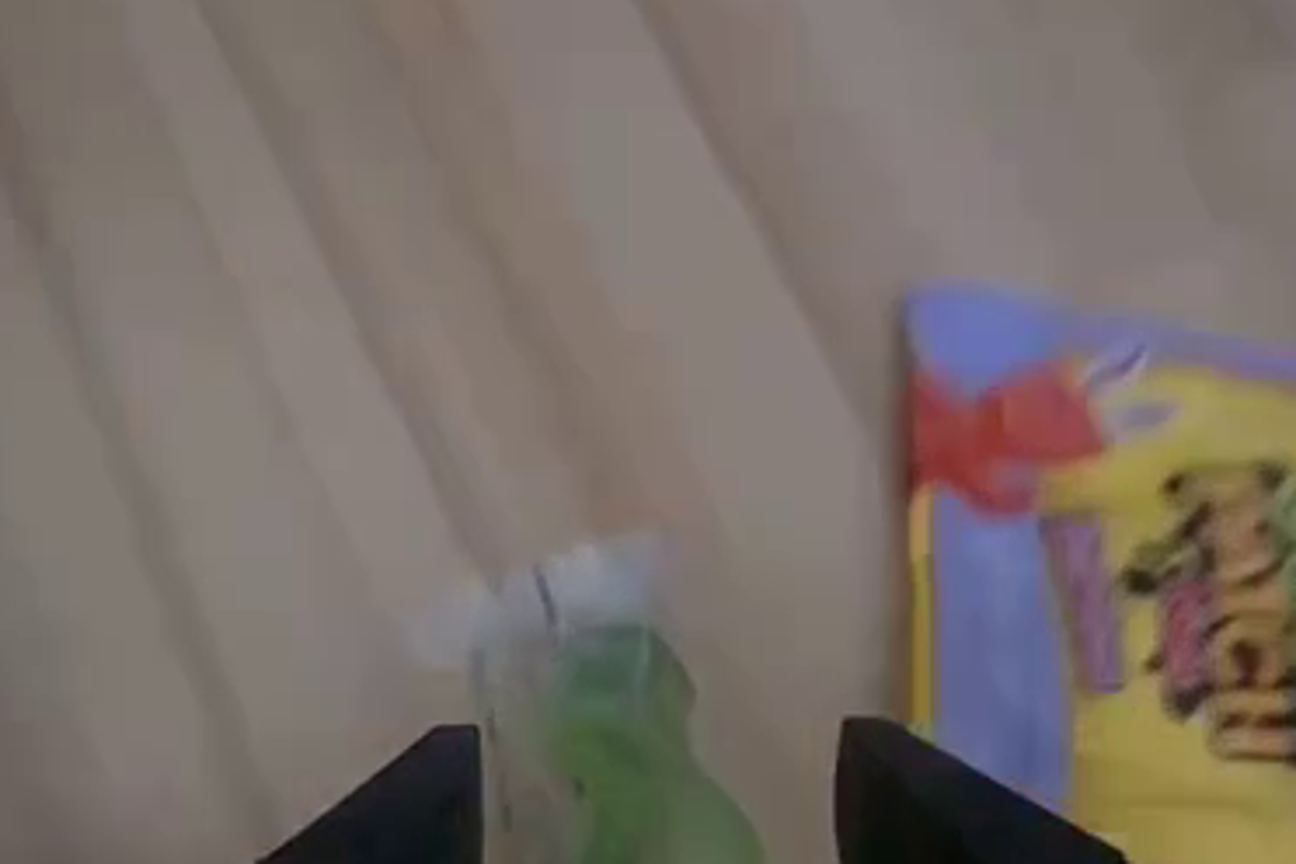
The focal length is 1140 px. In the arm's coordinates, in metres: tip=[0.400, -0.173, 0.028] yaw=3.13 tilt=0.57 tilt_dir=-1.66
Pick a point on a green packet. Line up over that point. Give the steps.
Green packet: pixel (621, 796)
Going straight down, the gripper lands at: (598, 776)
Error right in the image: about 0.003 m
Error up in the image: about -0.002 m
Image right, in the arm's axes = (cos(yaw), sin(yaw)) = (cos(3.13), sin(3.13)) = (-1.000, 0.012)
Image up, in the arm's axes = (-sin(yaw), cos(yaw)) = (-0.012, -1.000)
Move = error right * image right + error up * image up = 0.003 * (-1.000, 0.012) + (-0.002) * (-0.012, -1.000) = (-0.003, 0.002) m
Target = tip + move = (0.400, -0.173) + (-0.003, 0.002) = (0.397, -0.171) m
Length of the move = sqrt((-0.003)^2 + 0.002^2) = 0.004 m
Already lined up (within 0.02 m)? 0.004 < 0.02, so yes
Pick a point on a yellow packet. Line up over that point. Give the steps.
Yellow packet: pixel (1248, 688)
Going straight down, the gripper lands at: (598, 776)
Error right in the image: about 0.081 m
Error up in the image: about 0.011 m
Image right, in the arm's axes = (cos(yaw), sin(yaw)) = (cos(3.13), sin(3.13)) = (-1.000, 0.012)
Image up, in the arm's axes = (-sin(yaw), cos(yaw)) = (-0.012, -1.000)
Move = error right * image right + error up * image up = 0.081 * (-1.000, 0.012) + 0.011 * (-0.012, -1.000) = (-0.081, -0.010) m
Target = tip + move = (0.400, -0.173) + (-0.081, -0.010) = (0.319, -0.183) m
Length of the move = sqrt((-0.081)^2 + (-0.010)^2) = 0.082 m
Already lined up (within 0.02 m)? 0.082 >= 0.02, so no
